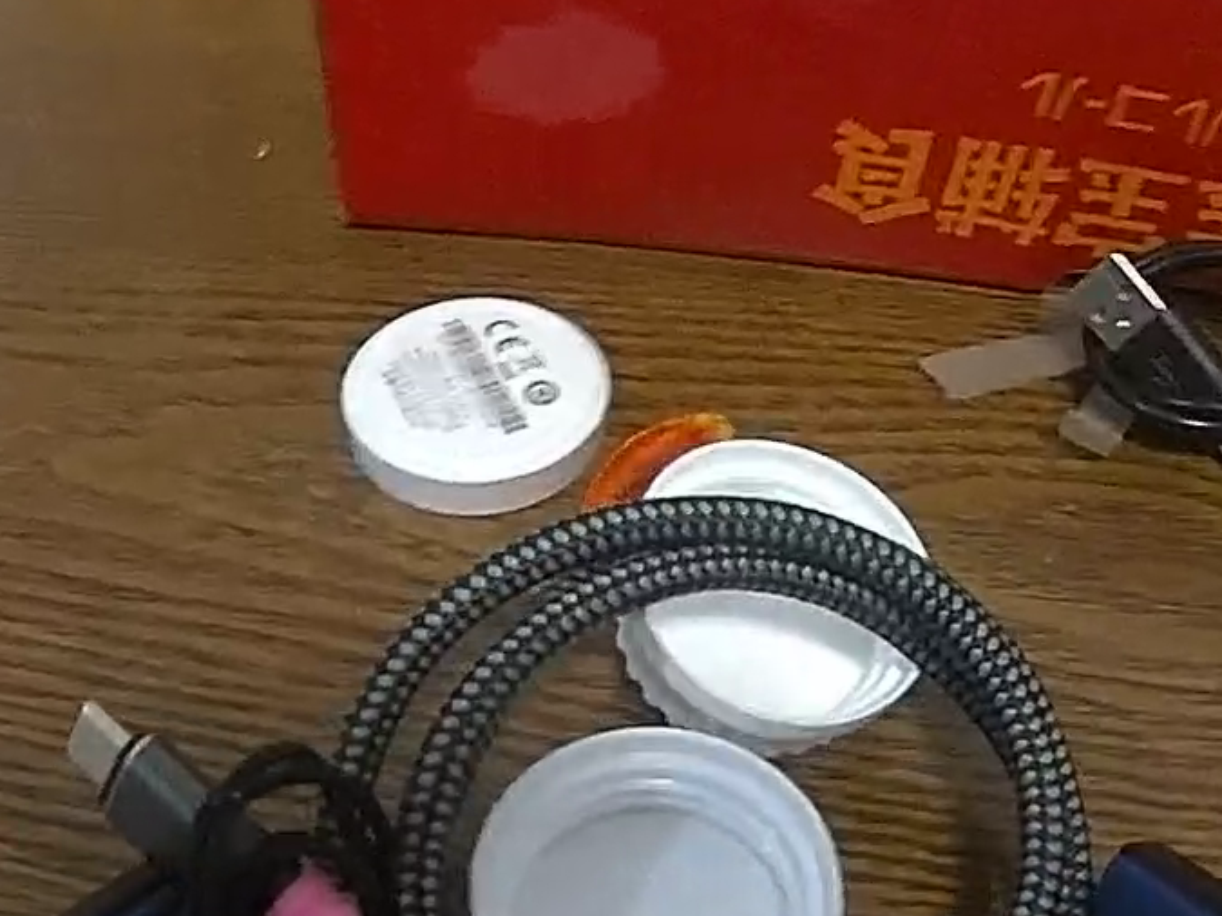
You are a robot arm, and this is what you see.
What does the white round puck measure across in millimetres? 41
